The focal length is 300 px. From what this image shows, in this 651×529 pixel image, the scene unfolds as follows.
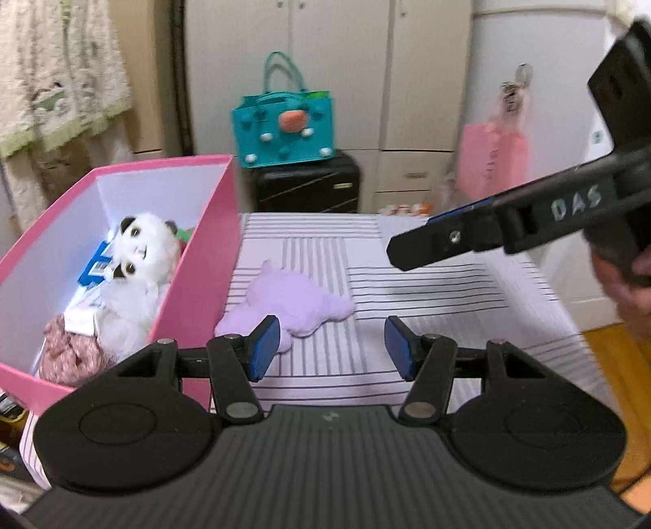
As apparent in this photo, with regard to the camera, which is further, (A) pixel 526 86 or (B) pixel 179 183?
(A) pixel 526 86

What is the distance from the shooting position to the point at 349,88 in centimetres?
95.2

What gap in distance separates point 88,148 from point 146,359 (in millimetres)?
1181

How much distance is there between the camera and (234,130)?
2.588 feet

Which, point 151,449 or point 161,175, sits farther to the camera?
point 161,175

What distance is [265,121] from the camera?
2.599 feet

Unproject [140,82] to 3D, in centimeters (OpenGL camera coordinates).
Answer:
(-70.7, 63.2, -84.1)

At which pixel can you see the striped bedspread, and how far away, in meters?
(427, 285), 0.330 meters

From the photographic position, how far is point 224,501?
3.3cm

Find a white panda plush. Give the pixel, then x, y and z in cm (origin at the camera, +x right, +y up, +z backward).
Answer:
[142, 252], at (-15.5, -0.1, -21.9)

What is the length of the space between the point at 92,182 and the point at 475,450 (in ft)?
1.43

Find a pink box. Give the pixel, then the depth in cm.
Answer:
[199,261], 20.8 cm

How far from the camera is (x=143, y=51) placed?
0.77 m

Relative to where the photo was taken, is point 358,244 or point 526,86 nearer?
point 358,244

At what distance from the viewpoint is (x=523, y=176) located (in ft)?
2.49

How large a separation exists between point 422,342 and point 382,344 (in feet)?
0.54

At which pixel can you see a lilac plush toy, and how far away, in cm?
(293, 300), 25.6 cm

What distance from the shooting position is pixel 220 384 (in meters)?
0.07

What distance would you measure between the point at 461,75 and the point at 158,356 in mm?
1288

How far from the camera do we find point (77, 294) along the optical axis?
26.4 centimetres

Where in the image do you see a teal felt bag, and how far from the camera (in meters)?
[285, 125], 0.789 meters

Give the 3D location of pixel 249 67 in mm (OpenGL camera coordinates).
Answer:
(-261, 602, -839)

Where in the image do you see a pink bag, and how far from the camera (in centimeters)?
(492,159), 84.5 centimeters
